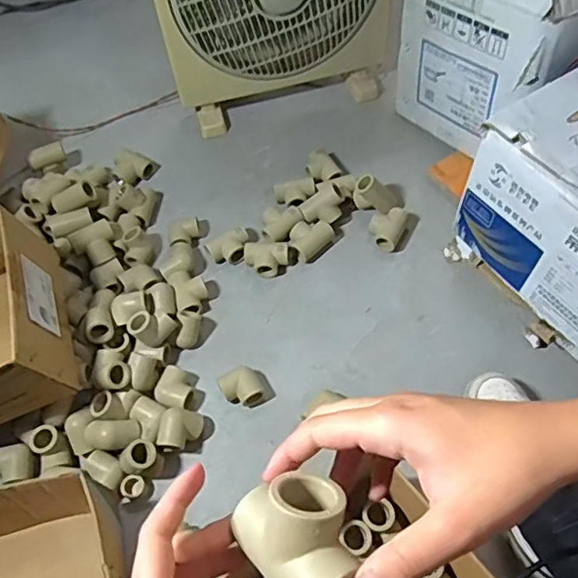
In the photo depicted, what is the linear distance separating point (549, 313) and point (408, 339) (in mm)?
181

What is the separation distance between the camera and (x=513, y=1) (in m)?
0.67

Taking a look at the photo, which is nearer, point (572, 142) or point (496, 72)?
point (572, 142)

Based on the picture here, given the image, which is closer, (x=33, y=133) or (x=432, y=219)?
(x=432, y=219)

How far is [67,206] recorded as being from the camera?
80.4 centimetres

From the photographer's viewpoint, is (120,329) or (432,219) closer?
(120,329)

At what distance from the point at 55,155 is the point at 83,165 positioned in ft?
0.15

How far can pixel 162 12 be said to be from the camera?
2.542 feet

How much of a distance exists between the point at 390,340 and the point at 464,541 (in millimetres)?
543

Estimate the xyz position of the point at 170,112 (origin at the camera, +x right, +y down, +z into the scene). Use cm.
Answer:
(-21.3, -31.8, 97.1)

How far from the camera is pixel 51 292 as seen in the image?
0.67m

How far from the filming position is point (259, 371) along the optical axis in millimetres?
724

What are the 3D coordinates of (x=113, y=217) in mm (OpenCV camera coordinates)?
(-276, -113, 847)

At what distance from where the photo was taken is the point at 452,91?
0.81 meters

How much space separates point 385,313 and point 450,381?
0.13 meters

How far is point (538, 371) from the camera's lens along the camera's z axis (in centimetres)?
69.8

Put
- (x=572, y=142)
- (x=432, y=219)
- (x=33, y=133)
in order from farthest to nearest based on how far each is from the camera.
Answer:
(x=33, y=133)
(x=432, y=219)
(x=572, y=142)

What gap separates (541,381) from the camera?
0.69m

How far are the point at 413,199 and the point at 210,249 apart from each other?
0.34 m

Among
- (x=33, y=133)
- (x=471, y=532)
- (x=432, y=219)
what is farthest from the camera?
(x=33, y=133)

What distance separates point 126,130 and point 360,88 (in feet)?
1.40

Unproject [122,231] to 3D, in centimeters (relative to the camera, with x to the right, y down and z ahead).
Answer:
(-25.3, -8.8, 81.8)

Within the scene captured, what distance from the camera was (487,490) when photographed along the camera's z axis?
20.5 centimetres
